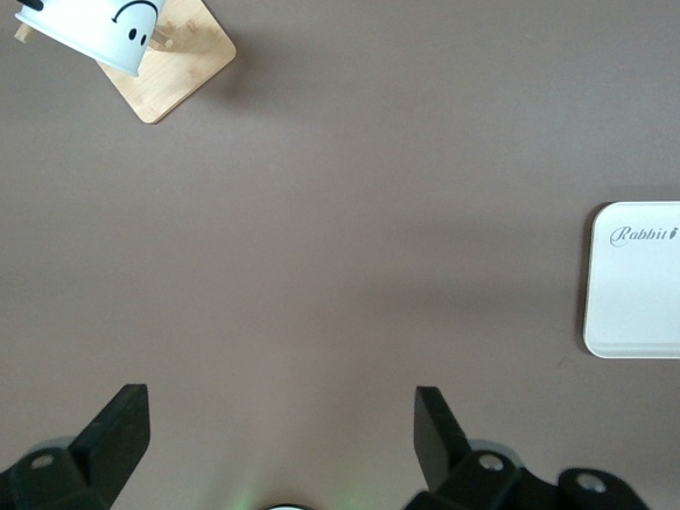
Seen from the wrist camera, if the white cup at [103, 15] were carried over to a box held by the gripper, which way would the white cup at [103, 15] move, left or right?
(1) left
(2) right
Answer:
2
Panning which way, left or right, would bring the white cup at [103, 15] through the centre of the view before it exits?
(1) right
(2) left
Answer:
2
